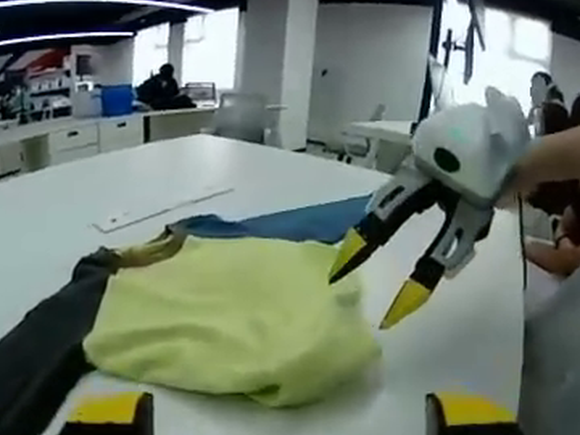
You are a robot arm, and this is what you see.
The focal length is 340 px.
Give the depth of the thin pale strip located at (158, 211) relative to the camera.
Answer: about 55.1 cm
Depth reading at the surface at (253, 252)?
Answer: about 43.6 cm
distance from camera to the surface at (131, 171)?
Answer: about 78.9 cm
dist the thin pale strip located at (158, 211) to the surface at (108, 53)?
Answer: about 722.9 cm
